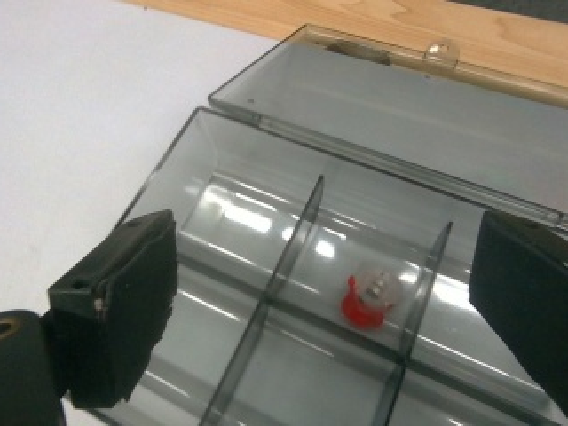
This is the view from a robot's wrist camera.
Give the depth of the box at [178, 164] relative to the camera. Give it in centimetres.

Estimated at 17.9 centimetres.

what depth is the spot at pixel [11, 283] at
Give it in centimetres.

Around 19.4 centimetres.

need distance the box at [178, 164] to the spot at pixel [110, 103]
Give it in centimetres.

About 9.7 centimetres.

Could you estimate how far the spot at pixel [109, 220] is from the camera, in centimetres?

20.5 centimetres or so.

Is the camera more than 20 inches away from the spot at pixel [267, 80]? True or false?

false

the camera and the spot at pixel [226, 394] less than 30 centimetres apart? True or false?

true

